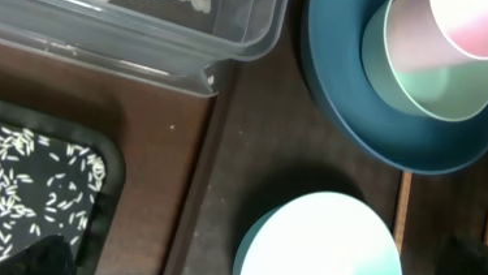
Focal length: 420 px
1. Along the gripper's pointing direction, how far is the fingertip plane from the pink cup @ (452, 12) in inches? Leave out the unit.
9.2
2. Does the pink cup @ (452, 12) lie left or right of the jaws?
right
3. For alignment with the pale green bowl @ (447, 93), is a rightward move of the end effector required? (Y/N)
Y.
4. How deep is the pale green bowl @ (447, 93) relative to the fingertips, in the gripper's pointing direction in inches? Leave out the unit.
9.6
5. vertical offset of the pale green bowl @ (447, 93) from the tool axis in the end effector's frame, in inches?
down: 2.7
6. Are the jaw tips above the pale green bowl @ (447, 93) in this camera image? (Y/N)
N.
